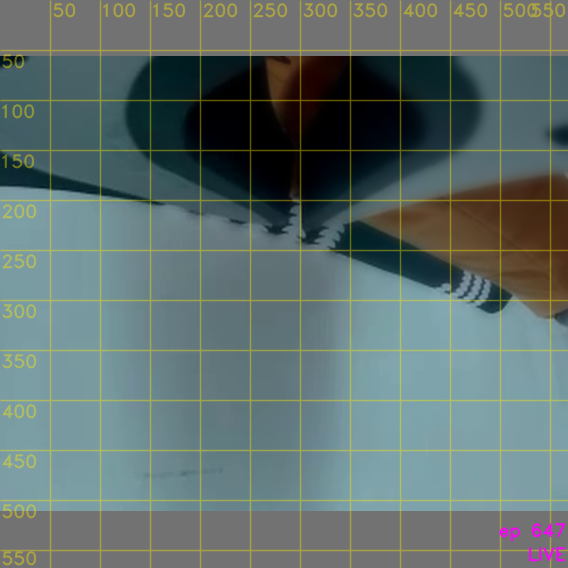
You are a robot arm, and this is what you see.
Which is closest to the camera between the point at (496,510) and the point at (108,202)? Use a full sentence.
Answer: Comparing the point at (496,510) and the point at (108,202), the smaller distance from the camera belongs to the point at (108,202).
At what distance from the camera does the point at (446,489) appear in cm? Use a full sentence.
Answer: The point at (446,489) has a depth from the camera of 45.1 cm.
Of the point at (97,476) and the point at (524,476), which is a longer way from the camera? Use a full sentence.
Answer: Of the two, the point at (97,476) and the point at (524,476), the farther is the point at (524,476).
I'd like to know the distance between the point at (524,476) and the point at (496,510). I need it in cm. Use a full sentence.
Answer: A straight line from the point at (524,476) to the point at (496,510) would be 27.0 cm long.
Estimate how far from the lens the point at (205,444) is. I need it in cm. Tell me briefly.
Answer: The depth of the point at (205,444) is 30.9 cm.
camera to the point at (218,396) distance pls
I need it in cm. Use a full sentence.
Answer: The point at (218,396) has a depth from the camera of 34.7 cm.
